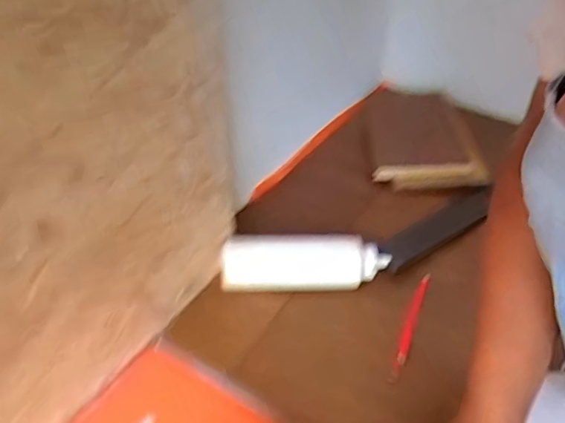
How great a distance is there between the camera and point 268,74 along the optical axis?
2.378 feet

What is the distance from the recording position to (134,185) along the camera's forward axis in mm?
495

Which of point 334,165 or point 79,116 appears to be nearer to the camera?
point 79,116

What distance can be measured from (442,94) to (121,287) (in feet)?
2.470

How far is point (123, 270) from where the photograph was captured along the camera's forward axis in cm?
51.9

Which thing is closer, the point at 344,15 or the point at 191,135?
the point at 191,135

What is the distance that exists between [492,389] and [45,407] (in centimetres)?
40.4

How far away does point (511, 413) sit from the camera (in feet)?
1.317

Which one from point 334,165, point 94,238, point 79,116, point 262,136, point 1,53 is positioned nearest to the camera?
point 1,53

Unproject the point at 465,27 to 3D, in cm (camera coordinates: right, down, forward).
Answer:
(35.4, -35.5, 99.1)

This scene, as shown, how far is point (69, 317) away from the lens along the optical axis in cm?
47.5

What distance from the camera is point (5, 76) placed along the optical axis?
1.134 feet

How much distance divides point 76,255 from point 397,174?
0.514m

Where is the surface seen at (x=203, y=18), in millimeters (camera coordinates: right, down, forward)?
(-76, -185, 494)

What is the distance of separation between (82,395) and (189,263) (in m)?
0.183

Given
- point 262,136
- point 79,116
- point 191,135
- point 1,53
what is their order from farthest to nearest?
point 262,136 → point 191,135 → point 79,116 → point 1,53

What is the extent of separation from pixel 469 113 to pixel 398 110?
0.467ft

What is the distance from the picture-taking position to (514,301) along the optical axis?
0.429m

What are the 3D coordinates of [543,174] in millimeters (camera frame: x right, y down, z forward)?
(128, -19, 253)

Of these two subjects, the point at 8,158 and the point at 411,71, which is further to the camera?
the point at 411,71

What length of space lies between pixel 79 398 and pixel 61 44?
0.352m

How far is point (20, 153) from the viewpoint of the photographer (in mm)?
374

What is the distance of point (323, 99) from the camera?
895 millimetres
